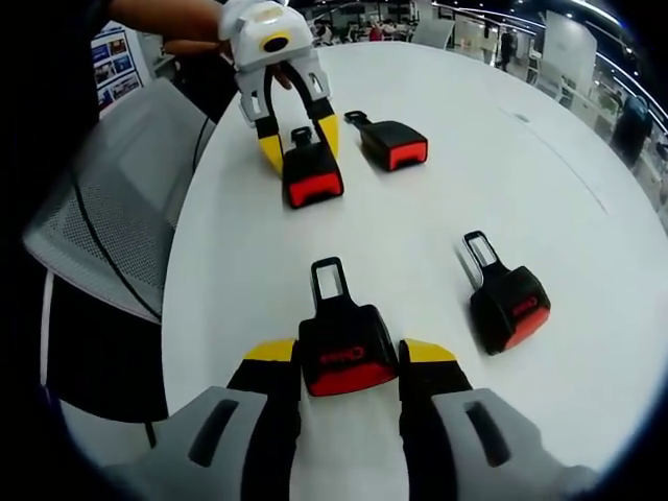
[request] Along the viewing direction, how far away is the spot at pixel (468, 319) (inches)?
[reply] About 5 in.
[request] please estimate depth for the spot at pixel (336, 128)
In inches, please.
[reply] That's 8 in.
[request] Guess how far the spot at pixel (201, 359) is from the lens. In inches, please.
[reply] Somewhere near 5 in.
[request] I'd like to know how much farther the spot at pixel (382, 103) is than the spot at pixel (189, 255) from where the camera is. In inches, please.
[reply] Around 5 in, I think.
